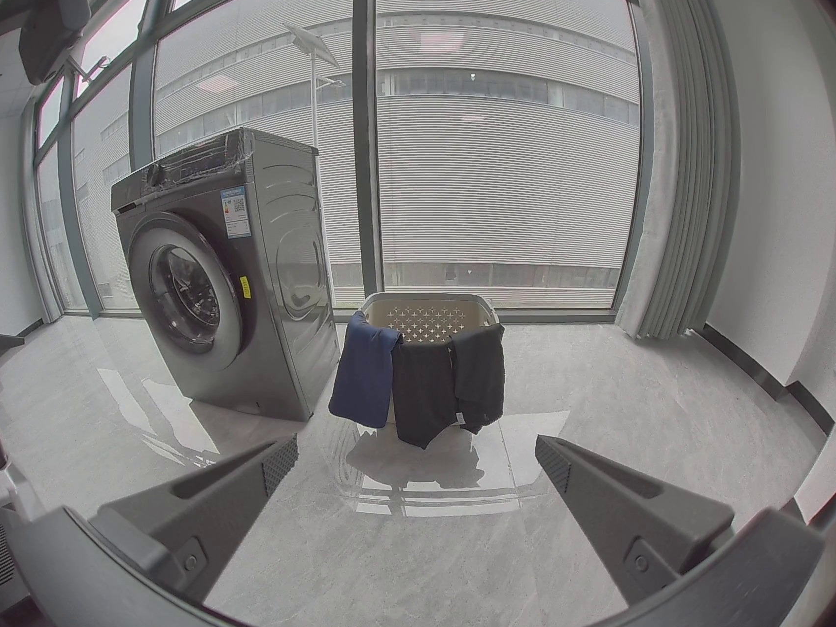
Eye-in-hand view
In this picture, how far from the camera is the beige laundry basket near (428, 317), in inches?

The depth is 33.8 inches.

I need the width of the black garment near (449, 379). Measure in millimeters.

Probably around 158 millimeters.

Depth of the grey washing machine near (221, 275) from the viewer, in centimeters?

About 49.5 centimeters from the camera.

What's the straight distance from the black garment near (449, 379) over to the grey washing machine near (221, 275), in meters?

It's about 0.591 meters.

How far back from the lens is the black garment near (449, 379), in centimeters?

Roughly 62.1 centimeters from the viewpoint.

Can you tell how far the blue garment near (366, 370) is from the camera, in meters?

It's 0.620 meters away.

